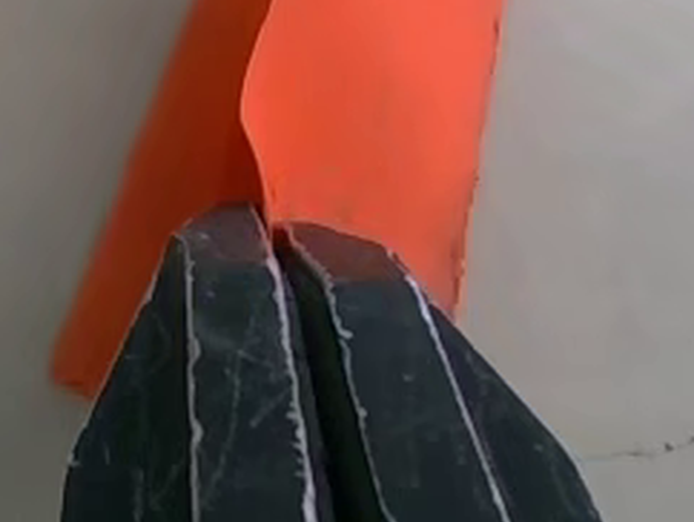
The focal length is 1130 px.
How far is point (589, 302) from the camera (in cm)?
13.3
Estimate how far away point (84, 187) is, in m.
0.113
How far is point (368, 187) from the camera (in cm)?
11.3
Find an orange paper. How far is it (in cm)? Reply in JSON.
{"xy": [322, 98], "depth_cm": 11.3}
